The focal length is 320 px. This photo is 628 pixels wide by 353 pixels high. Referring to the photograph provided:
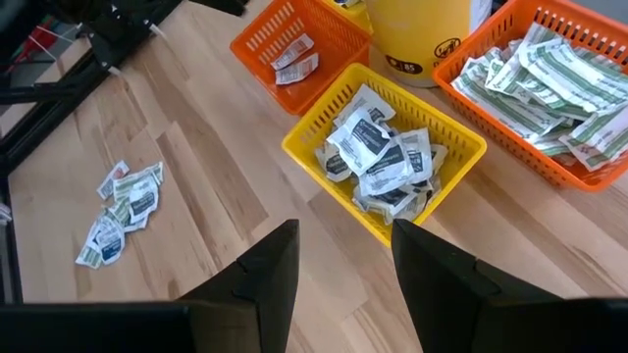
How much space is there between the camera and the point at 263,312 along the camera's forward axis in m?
0.062

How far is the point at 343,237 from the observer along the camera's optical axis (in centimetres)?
32.8

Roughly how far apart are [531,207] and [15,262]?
74.4 centimetres

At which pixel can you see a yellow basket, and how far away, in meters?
(461, 147), 0.275 meters

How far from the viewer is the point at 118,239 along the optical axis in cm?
44.4

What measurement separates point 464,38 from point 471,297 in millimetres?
276

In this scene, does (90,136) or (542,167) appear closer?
(542,167)

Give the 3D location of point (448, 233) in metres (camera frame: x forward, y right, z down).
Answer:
(0.289, 0.119, 0.052)

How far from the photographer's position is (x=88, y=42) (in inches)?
25.58

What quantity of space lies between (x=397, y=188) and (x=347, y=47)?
18.8cm

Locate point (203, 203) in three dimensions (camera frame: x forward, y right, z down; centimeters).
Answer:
(41.1, -14.9, 3.4)

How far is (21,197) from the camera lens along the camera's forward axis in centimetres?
57.8

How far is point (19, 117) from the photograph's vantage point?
0.648m

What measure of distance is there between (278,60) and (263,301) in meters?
0.410

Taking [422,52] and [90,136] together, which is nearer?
[422,52]

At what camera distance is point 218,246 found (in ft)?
1.257

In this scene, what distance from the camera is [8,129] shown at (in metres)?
0.646

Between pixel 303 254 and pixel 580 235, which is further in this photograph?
pixel 303 254
